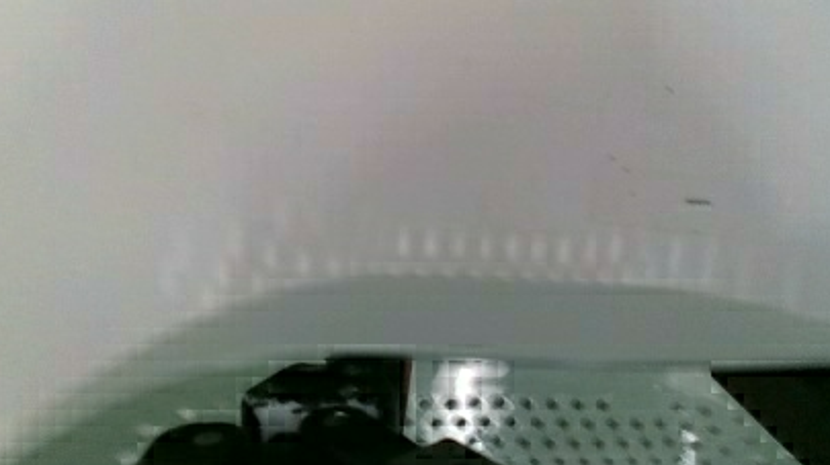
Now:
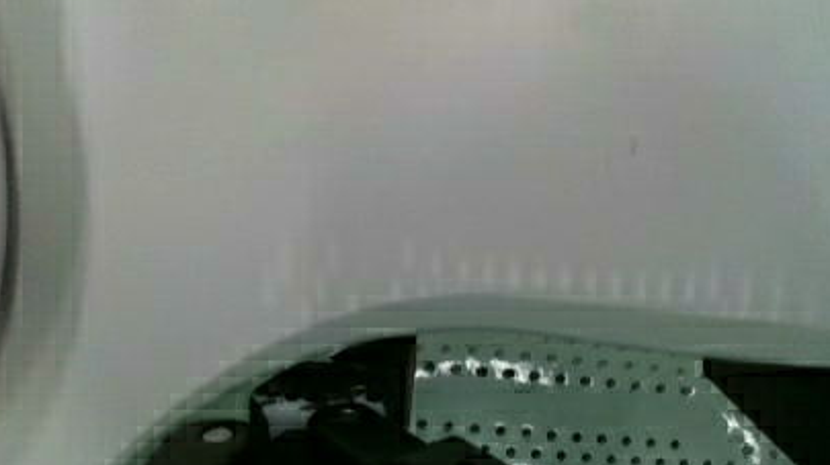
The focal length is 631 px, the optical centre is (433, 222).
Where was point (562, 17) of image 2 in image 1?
out of view
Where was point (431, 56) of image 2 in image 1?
out of view
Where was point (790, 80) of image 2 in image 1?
out of view
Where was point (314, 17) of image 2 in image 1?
out of view
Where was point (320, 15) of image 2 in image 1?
out of view
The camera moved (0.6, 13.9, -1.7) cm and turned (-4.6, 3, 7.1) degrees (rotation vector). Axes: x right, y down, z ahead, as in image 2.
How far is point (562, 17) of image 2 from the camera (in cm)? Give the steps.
Match in image 1: out of view, so can't triangulate
Estimated depth ≈ 19.6 cm
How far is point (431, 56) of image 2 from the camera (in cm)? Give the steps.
Match in image 1: out of view, so can't triangulate
Estimated depth ≈ 19.4 cm
